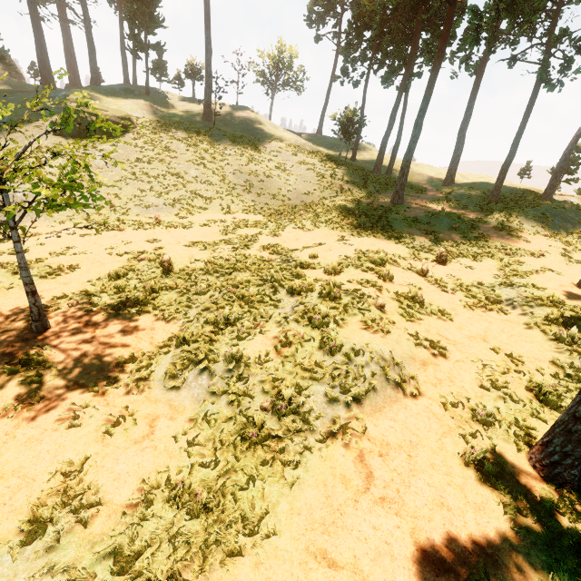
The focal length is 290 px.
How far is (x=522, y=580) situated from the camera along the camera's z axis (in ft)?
12.5

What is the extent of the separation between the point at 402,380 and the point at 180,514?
16.5 ft

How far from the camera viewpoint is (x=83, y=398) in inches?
269

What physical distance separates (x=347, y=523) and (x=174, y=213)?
2238 cm

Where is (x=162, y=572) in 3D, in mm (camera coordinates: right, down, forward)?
(-1655, 3658, 3770)

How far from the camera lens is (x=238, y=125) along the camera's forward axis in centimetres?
3838

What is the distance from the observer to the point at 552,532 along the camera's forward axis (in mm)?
4293

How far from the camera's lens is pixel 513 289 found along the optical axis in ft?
38.8

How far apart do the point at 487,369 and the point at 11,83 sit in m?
64.7

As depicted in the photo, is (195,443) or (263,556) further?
(195,443)

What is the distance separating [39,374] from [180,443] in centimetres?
468

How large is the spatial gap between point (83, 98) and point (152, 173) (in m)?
18.4

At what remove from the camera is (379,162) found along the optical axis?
33.7 meters

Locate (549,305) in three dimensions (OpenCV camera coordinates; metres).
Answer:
(9.34, 0.54, 10.47)

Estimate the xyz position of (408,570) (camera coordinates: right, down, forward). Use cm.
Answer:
(154, 368, 382)

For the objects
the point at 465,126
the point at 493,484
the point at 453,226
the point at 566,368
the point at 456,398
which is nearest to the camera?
the point at 493,484

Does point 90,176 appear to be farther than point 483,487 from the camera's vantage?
Yes

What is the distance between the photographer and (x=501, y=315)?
10.5 m

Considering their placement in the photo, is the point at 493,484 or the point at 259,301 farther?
the point at 259,301

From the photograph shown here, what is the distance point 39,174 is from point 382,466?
29.5 ft

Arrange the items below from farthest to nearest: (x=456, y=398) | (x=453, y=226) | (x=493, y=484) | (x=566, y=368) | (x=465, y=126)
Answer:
(x=465, y=126) > (x=453, y=226) > (x=566, y=368) > (x=456, y=398) > (x=493, y=484)

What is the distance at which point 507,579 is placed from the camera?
147 inches

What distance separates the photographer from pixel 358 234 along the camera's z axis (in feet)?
59.2
